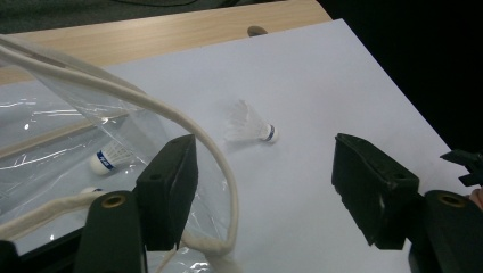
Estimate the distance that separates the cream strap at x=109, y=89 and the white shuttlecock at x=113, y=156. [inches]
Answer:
approx. 6 inches
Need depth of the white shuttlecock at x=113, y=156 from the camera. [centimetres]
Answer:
approx. 28 centimetres
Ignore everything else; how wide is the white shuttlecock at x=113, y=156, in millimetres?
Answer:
approx. 27 millimetres
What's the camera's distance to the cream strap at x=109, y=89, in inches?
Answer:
approx. 6 inches
